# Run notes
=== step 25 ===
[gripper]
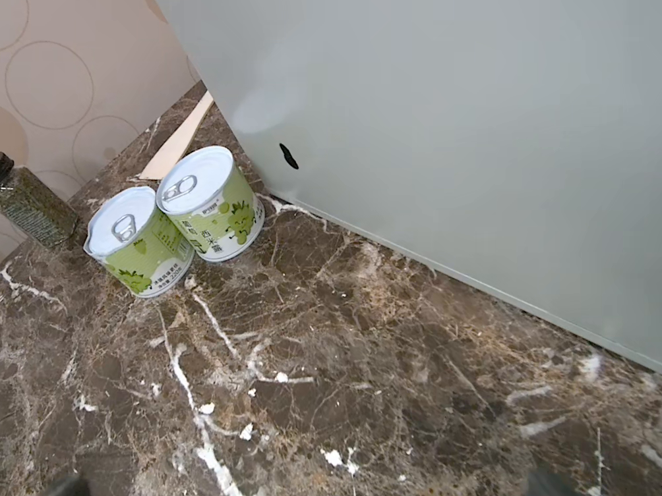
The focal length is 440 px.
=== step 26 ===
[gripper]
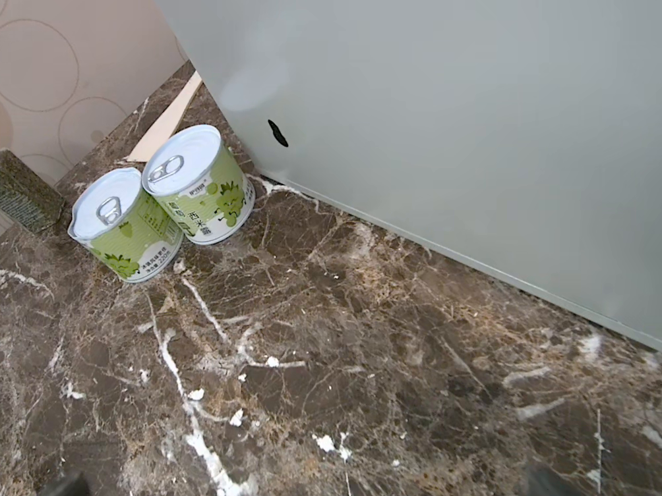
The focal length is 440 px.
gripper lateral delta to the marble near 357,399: Right by 33 millimetres.
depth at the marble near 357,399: 258 millimetres.
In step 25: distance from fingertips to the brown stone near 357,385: 191 millimetres.
